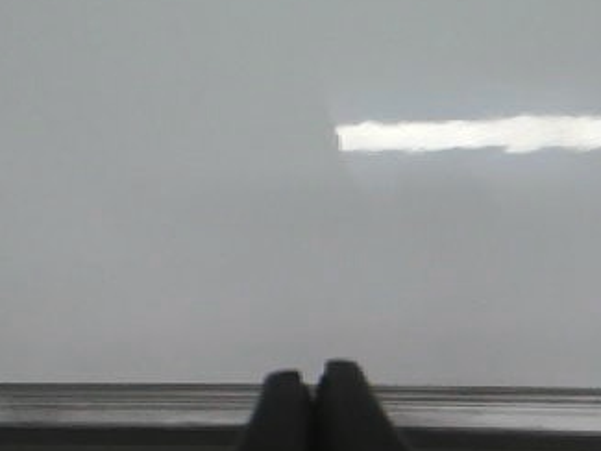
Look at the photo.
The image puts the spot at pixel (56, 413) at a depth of 40.1 cm.
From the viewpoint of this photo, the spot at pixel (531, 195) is 35.7 cm away.
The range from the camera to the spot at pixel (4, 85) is 38.8 cm.
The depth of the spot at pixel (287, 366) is 38.8 cm.
